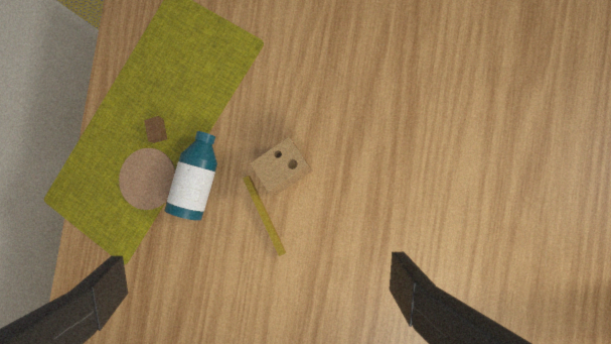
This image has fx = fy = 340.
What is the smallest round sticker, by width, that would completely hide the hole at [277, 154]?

around 10 mm

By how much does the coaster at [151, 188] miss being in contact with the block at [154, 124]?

around 9 mm

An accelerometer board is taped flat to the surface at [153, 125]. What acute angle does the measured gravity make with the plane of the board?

around 89°

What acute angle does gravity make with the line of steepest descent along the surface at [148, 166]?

around 90°

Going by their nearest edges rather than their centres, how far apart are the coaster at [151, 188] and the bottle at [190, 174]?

around 19 mm

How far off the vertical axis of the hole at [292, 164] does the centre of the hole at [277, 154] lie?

around 24 mm

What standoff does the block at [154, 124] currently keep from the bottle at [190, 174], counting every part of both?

around 53 mm

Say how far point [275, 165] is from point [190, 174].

around 131 mm

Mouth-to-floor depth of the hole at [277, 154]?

around 18 mm

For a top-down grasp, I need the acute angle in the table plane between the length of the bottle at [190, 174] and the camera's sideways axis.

around 74°

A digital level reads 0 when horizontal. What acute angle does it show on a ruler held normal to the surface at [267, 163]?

around 90°

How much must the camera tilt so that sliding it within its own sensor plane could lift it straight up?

around 82°

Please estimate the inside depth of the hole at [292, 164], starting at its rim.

around 10 mm

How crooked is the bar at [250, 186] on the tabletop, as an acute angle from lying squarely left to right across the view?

around 64°

